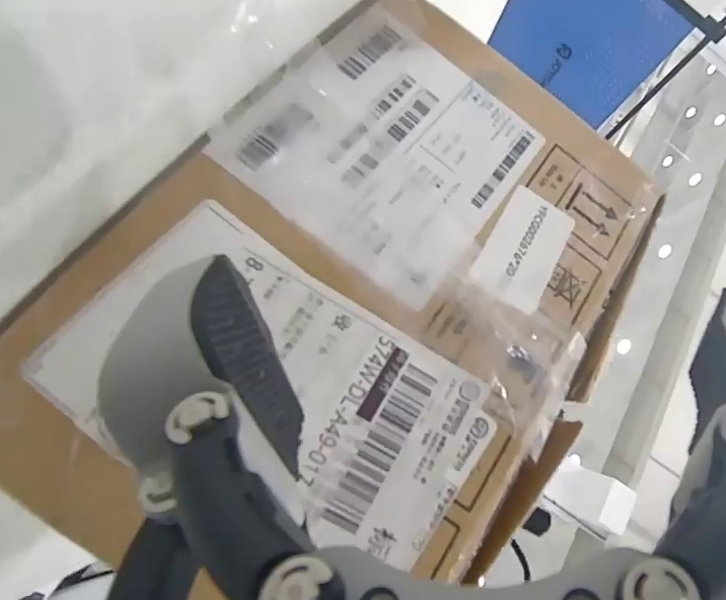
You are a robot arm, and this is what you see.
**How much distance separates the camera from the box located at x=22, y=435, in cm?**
Approximately 16.1 cm.

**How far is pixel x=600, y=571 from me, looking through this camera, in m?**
It's 0.058 m away.

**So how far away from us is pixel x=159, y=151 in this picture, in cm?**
Roughly 16.8 cm from the viewpoint.

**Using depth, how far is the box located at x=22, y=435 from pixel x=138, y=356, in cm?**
Close to 9.0 cm.

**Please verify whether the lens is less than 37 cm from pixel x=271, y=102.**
Yep.

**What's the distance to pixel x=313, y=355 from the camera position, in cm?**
Roughly 17.1 cm from the viewpoint.

